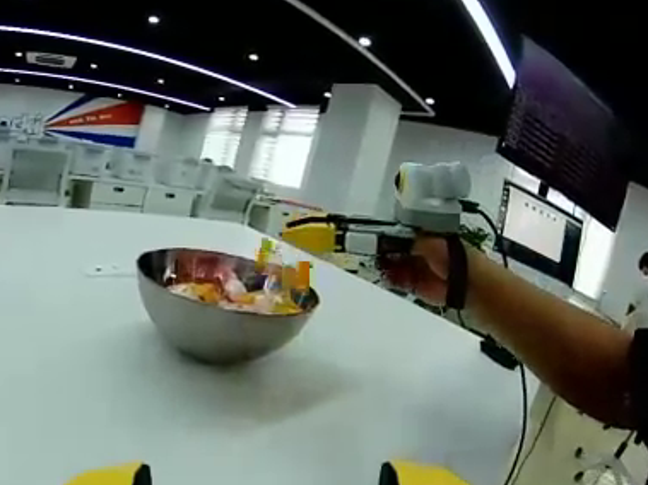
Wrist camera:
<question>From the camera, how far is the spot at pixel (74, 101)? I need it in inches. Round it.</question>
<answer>212 inches.</answer>
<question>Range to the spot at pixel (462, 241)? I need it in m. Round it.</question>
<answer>0.36 meters.</answer>
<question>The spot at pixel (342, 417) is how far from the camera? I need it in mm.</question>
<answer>326 millimeters.</answer>
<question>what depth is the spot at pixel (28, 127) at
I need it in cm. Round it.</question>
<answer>524 centimeters.</answer>
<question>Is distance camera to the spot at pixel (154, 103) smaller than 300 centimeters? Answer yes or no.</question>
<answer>No.</answer>
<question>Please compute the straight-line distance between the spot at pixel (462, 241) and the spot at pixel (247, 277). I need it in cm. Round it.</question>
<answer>27 centimeters.</answer>
